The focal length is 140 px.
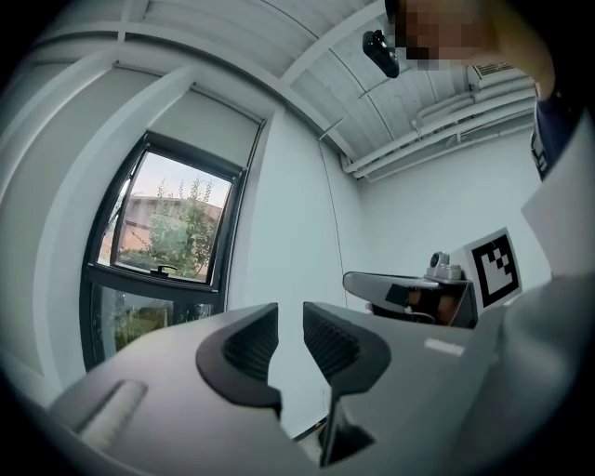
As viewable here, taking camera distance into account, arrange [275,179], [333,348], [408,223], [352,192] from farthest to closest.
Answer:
[352,192], [408,223], [275,179], [333,348]

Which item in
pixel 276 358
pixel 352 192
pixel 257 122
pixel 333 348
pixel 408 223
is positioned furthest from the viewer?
pixel 352 192

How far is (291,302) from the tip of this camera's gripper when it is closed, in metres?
0.62

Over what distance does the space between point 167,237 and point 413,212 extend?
2.30m

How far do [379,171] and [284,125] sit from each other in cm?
141.4

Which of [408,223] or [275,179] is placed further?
[408,223]

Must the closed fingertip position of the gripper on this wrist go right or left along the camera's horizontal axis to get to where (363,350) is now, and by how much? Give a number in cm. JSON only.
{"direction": "right", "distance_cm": 2.2}

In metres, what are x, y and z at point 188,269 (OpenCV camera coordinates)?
(-0.675, 0.218, 0.763)

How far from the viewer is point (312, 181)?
1087 mm

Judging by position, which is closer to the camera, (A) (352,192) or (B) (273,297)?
(B) (273,297)

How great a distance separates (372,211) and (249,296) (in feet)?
5.99

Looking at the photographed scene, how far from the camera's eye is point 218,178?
92.8 cm

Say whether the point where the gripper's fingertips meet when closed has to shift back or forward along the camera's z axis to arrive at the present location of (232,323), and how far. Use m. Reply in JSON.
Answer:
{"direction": "back", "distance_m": 0.040}

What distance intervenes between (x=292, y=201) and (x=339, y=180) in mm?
930

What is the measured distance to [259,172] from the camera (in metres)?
0.75

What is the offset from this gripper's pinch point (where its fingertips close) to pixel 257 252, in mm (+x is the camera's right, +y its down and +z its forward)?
(-167, 23, 500)

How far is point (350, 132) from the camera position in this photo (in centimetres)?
147.1

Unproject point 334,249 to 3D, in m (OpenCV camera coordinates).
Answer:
(0.305, 0.110, 1.036)

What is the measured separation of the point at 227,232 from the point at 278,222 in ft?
1.07

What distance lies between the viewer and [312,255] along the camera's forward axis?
2.799 ft

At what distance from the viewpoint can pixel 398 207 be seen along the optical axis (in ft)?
4.91

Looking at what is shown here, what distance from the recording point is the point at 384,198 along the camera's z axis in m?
1.65

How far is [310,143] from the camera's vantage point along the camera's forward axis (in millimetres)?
1273

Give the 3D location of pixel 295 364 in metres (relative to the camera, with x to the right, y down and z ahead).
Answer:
(0.007, 0.672, 0.573)

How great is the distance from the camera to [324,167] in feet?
4.34

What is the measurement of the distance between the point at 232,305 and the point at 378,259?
5.312 feet

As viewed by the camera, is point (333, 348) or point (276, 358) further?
point (276, 358)
